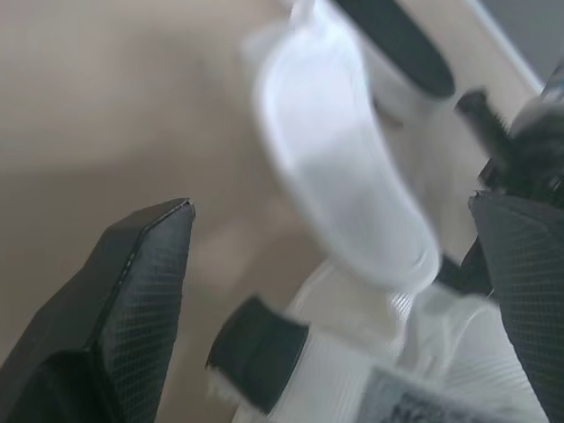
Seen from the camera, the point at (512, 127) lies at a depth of 8.8 inches.
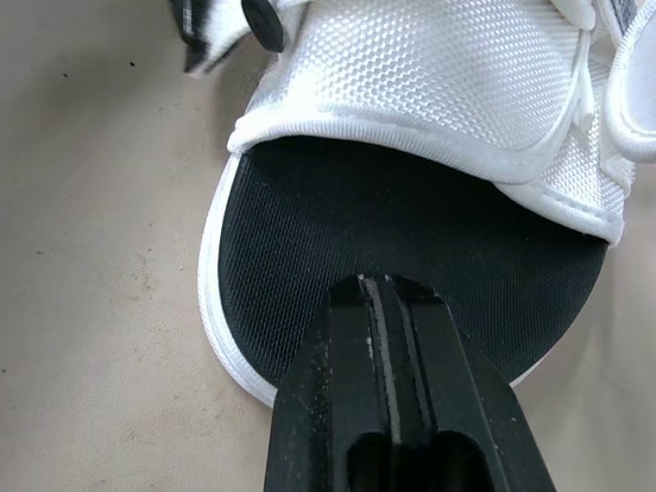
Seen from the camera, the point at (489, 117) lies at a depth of 3.8 inches.
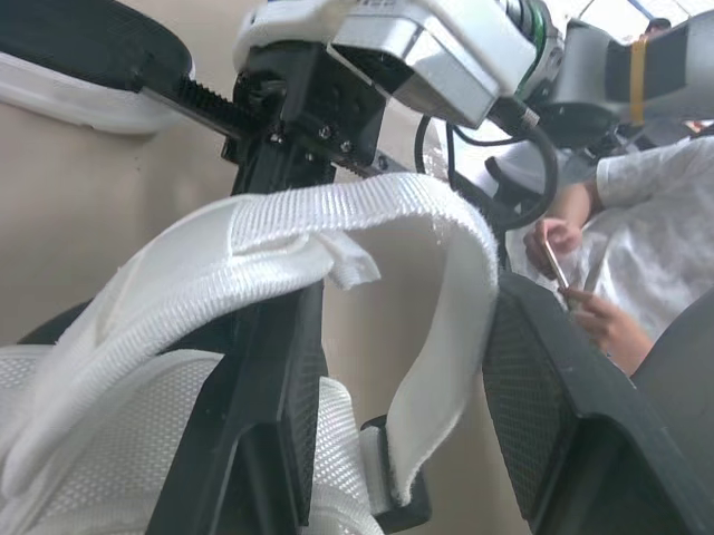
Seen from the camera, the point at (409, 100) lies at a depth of 5.5 inches.
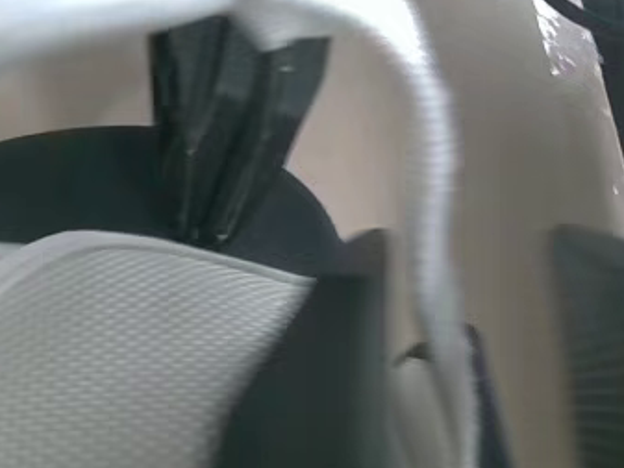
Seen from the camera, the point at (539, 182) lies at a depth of 9.7 inches.
